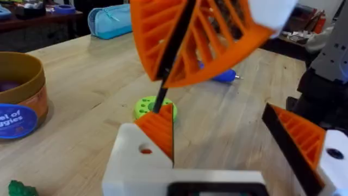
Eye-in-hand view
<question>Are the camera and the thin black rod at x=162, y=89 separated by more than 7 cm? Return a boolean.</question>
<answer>true</answer>
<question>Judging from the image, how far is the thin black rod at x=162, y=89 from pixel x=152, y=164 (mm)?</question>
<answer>The distance separating the thin black rod at x=162, y=89 and pixel x=152, y=164 is roughly 50 mm.</answer>
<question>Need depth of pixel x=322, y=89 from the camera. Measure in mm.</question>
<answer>Measured from the camera, pixel x=322, y=89 is 373 mm away.</answer>
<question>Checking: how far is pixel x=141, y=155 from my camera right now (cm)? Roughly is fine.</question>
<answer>Looking through the camera, pixel x=141, y=155 is about 12 cm away.</answer>
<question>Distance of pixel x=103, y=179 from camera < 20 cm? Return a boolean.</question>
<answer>true</answer>
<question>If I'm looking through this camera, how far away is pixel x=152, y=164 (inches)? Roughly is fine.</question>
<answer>Pixel x=152, y=164 has a depth from the camera of 5 in.</answer>
